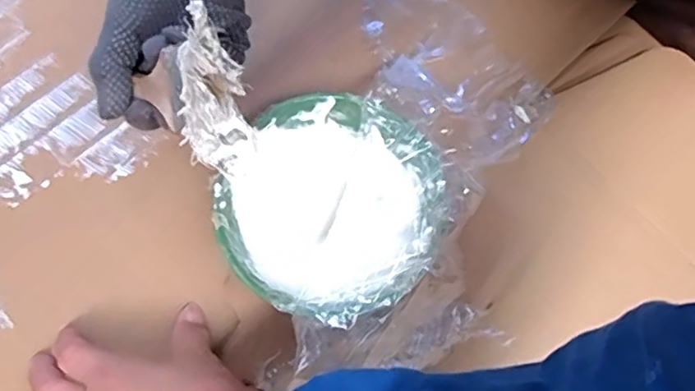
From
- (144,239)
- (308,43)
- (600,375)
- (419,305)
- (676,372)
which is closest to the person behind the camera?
(676,372)

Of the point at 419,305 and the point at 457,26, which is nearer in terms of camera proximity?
the point at 419,305

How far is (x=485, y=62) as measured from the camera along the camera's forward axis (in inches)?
17.23

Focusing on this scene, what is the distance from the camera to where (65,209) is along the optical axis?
15.77 inches

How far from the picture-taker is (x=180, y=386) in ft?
1.00

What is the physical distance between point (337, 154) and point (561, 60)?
209 mm

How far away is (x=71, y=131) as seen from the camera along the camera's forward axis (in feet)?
1.37

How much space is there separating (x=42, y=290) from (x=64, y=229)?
4.2 centimetres

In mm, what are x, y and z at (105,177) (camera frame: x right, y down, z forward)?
(-167, -13, 407)

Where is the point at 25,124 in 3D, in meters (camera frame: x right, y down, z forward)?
(-0.229, -0.050, 0.418)

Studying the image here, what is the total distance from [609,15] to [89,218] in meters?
0.42

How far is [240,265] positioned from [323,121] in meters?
0.10

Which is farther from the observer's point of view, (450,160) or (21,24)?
(21,24)

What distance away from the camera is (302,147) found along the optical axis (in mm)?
373

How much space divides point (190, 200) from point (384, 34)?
0.19 m

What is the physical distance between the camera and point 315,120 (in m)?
0.37

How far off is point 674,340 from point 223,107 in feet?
0.64

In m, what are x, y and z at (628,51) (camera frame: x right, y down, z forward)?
(0.222, -0.114, 0.467)

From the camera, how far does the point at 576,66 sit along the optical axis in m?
0.46

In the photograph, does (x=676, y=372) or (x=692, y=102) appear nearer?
(x=676, y=372)

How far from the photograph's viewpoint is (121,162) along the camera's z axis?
411mm

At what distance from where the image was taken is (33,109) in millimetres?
423

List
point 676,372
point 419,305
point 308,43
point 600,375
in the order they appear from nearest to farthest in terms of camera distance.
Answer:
point 676,372, point 600,375, point 419,305, point 308,43
